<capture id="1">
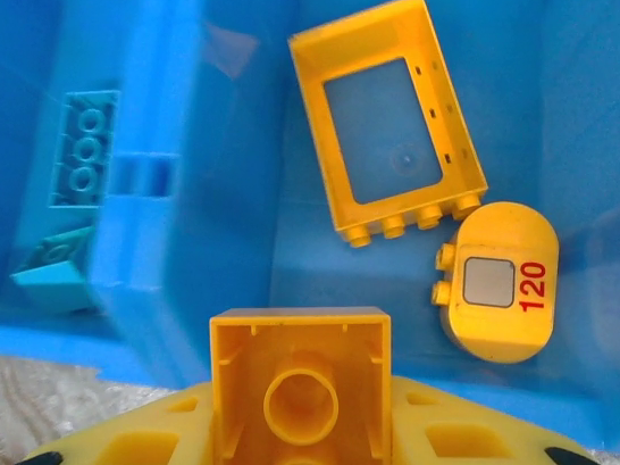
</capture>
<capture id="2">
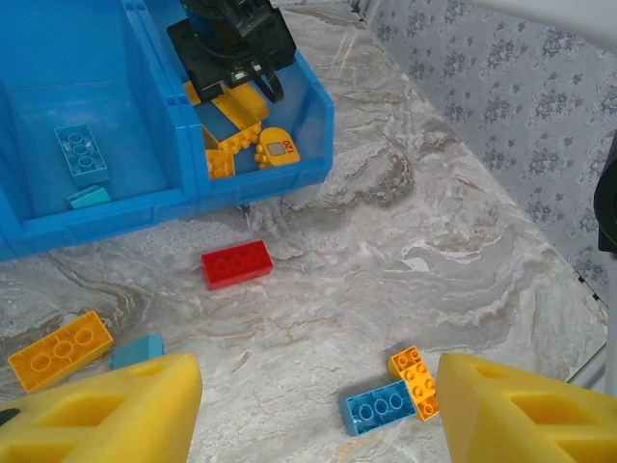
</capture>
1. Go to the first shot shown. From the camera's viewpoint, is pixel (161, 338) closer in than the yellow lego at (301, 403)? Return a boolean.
false
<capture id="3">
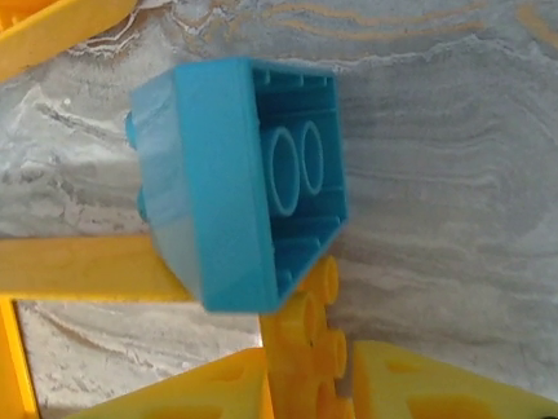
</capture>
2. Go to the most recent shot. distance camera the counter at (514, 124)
9.2 cm
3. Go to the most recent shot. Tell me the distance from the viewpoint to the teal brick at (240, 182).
6.2 cm
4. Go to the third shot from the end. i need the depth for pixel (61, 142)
22.5 cm
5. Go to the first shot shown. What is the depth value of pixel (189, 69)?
12.3 cm
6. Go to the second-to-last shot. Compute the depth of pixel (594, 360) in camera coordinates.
46.5 cm
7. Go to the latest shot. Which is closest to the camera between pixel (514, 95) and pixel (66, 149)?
pixel (514, 95)
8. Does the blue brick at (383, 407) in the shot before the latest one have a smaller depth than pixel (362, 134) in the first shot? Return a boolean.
false
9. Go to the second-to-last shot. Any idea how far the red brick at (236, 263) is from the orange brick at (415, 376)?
20.4 cm
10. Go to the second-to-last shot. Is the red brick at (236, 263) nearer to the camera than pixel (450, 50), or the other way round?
the red brick at (236, 263)
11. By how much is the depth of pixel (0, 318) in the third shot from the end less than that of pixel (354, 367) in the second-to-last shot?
17.6 cm
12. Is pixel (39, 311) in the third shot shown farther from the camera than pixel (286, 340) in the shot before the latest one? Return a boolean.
false
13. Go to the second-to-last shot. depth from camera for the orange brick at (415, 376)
36.2 cm
